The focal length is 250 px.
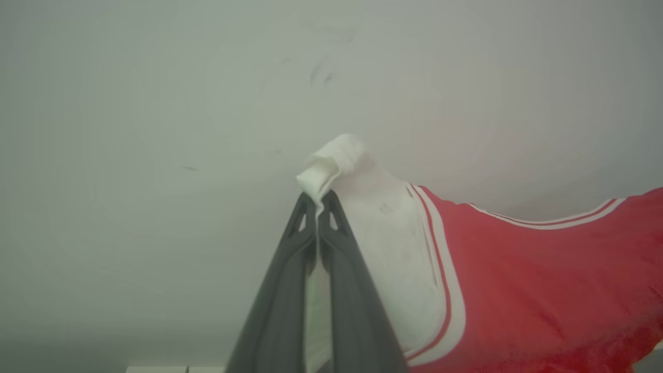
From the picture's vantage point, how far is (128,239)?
26.8cm

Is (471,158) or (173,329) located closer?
(471,158)

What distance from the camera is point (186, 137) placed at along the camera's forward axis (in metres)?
0.22

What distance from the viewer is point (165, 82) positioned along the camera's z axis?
0.664 ft

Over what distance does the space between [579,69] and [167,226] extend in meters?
0.44

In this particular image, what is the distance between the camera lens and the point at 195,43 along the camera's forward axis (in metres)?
0.19

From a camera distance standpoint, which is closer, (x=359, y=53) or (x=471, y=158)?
(x=359, y=53)

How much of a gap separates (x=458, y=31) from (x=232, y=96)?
0.641ft

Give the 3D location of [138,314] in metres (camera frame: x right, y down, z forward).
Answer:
(-0.252, 0.179, 0.320)

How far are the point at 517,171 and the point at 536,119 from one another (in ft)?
0.18

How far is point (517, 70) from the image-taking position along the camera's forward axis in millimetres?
221

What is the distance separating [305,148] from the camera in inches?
9.34

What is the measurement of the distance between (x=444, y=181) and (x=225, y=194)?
0.23 m

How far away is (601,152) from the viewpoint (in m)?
0.27

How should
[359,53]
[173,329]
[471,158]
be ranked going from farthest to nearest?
1. [173,329]
2. [471,158]
3. [359,53]

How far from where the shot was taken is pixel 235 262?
0.958ft

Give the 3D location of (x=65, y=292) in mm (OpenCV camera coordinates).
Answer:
(-334, 145, 298)
